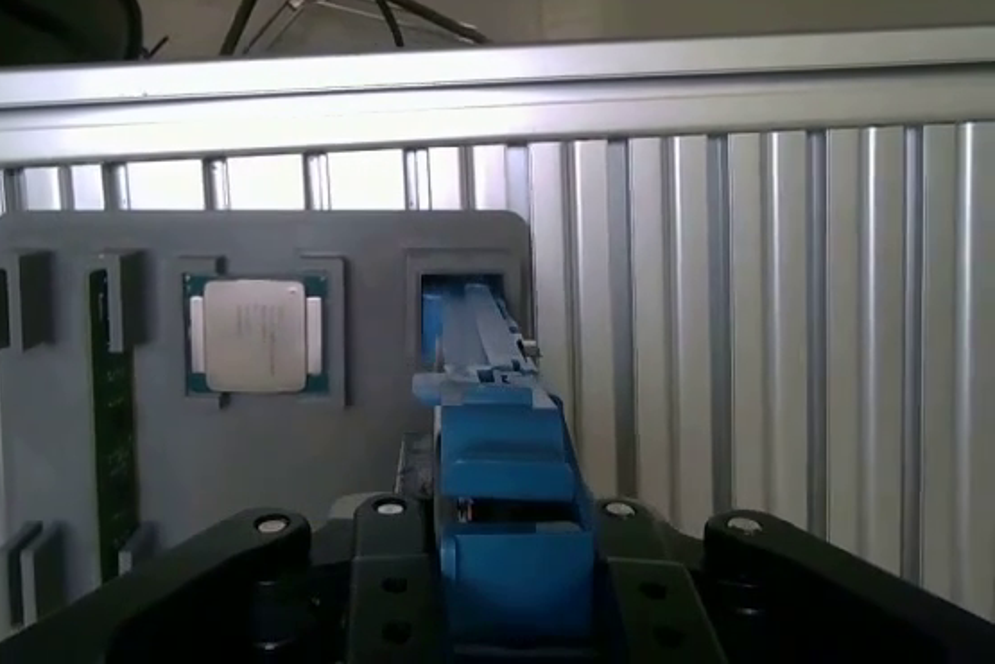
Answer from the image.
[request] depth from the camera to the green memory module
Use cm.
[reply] 25.7 cm
